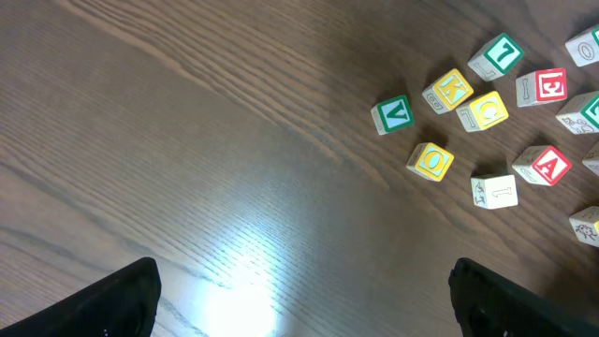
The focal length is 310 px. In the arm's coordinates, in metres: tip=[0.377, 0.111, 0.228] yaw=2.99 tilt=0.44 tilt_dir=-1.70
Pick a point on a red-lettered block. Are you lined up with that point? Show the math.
Red-lettered block: at (541, 87)
Spot straight below the gripper: (302, 197)
Error right in the picture ≈ 0.230 m
Error up in the picture ≈ 0.113 m
Picture right, in the arm's axes = (cos(yaw), sin(yaw)) = (cos(2.99), sin(2.99)) = (-0.989, 0.151)
Picture up, in the arm's axes = (-sin(yaw), cos(yaw)) = (-0.151, -0.989)
Move = error right × picture right + error up × picture up = 0.230 × (-0.989, 0.151) + 0.113 × (-0.151, -0.989) = (-0.245, -0.077) m
Goal = tip + move = (0.377, 0.111) + (-0.245, -0.077) = (0.132, 0.034) m
Distance to move = √((-0.245)² + (-0.077)²) = 0.257 m
Lined up (within 0.02 m)? 0.257 ≥ 0.02, so no
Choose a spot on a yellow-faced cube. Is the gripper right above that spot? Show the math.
Yellow-faced cube: at (481, 112)
Spot straight below the gripper: (302, 197)
Error right in the picture ≈ 0.173 m
Error up in the picture ≈ 0.088 m
Picture right, in the arm's axes = (cos(yaw), sin(yaw)) = (cos(2.99), sin(2.99)) = (-0.989, 0.151)
Picture up, in the arm's axes = (-sin(yaw), cos(yaw)) = (-0.151, -0.989)
Move = error right × picture right + error up × picture up = 0.173 × (-0.989, 0.151) + 0.088 × (-0.151, -0.989) = (-0.184, -0.061) m
Goal = tip + move = (0.377, 0.111) + (-0.184, -0.061) = (0.193, 0.050) m
Distance to move = √((-0.184)² + (-0.061)²) = 0.194 m
Lined up (within 0.02 m)? 0.194 ≥ 0.02, so no
